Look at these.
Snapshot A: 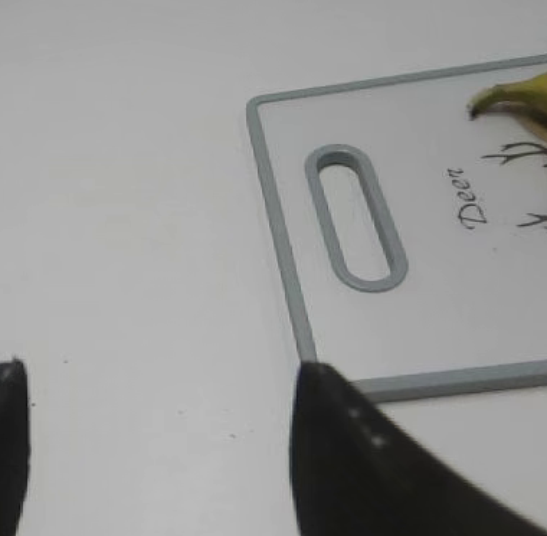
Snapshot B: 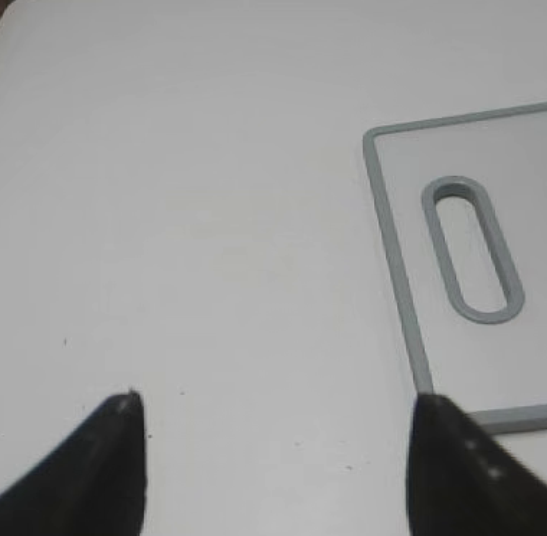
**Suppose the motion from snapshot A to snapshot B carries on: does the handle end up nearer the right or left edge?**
right

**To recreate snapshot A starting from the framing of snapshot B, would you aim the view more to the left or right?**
right

